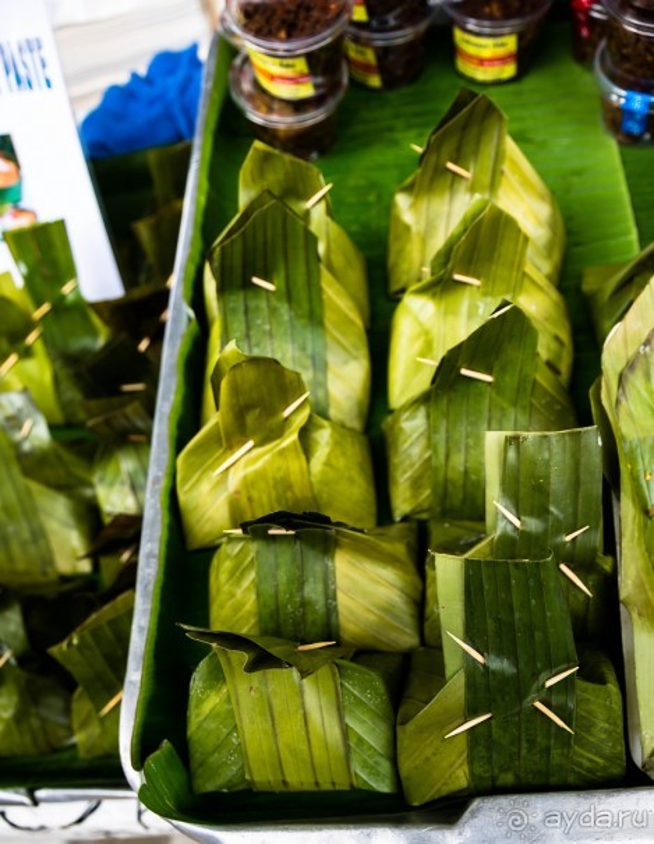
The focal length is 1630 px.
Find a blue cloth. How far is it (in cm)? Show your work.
Location: (147, 108)
Edge pixels: (87, 151), (201, 67)
Apparent span = sqrt((201 - 87)^2 + (151 - 67)^2) = 142 px
Real span: about 11.0 cm
Depth = focal length * real span / apparent span = 1630 * 11.0 / 142 = 126.3 cm
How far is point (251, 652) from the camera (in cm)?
85.7
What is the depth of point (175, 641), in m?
0.94
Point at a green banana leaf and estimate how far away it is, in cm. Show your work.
Location: (506, 688)
Edge pixels: (501, 560), (509, 788)
Apparent span = sqrt((509 - 501)^2 + (788 - 560)^2) = 228 px
Real span: about 11.9 cm
Depth = focal length * real span / apparent span = 1630 * 11.9 / 228 = 85.1 cm
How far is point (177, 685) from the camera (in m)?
0.93
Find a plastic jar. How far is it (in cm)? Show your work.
Location: (287, 115)
Edge pixels: (230, 85), (335, 136)
Apparent span = sqrt((335 - 230)^2 + (136 - 85)^2) = 117 px
Real span: about 8.1 cm
Depth = focal length * real span / apparent span = 1630 * 8.1 / 117 = 112.8 cm
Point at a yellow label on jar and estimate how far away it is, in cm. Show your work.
Location: (283, 76)
Edge pixels: (250, 60), (314, 89)
Apparent span = sqrt((314 - 250)^2 + (89 - 60)^2) = 70 px
Real span: about 4.8 cm
Depth = focal length * real span / apparent span = 1630 * 4.8 / 70 = 111.8 cm
